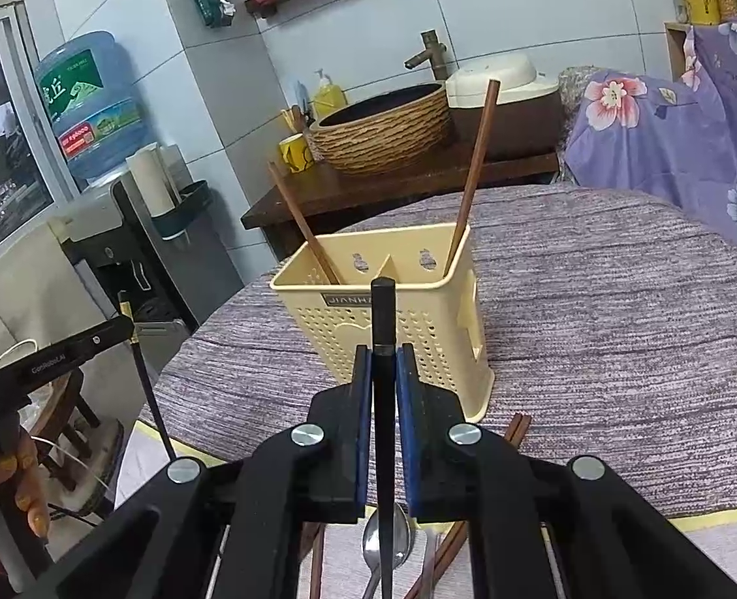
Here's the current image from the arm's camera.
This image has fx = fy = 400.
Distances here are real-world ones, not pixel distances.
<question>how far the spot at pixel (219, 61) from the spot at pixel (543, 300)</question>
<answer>104.8 centimetres.</answer>
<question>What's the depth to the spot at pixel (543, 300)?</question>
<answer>39.9 centimetres.</answer>
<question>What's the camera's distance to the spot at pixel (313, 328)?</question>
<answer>31.3 centimetres.</answer>
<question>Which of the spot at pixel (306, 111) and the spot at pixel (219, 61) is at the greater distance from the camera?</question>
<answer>The spot at pixel (306, 111).</answer>
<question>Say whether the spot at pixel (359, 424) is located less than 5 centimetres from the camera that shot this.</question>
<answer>No.</answer>
